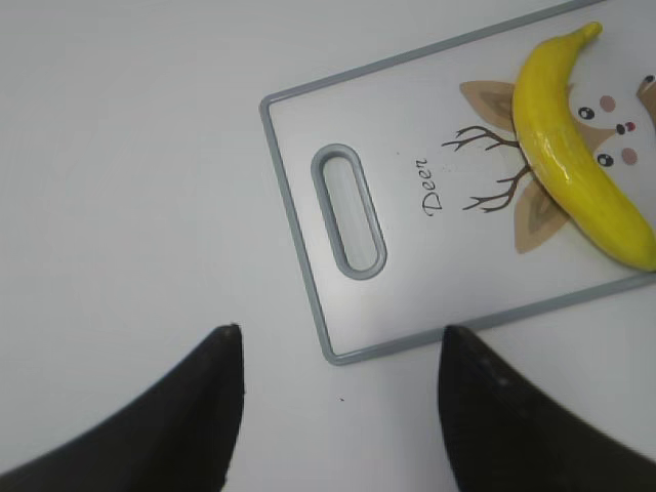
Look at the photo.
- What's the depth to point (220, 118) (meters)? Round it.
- 0.42 m, roughly.
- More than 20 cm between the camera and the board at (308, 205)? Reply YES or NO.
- YES
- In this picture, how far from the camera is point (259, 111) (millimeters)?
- Maybe 417 mm.
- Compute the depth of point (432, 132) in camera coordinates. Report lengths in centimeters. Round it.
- 40 cm or so.
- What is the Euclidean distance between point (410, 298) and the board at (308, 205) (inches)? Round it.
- 4 in
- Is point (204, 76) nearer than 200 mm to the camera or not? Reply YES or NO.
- NO
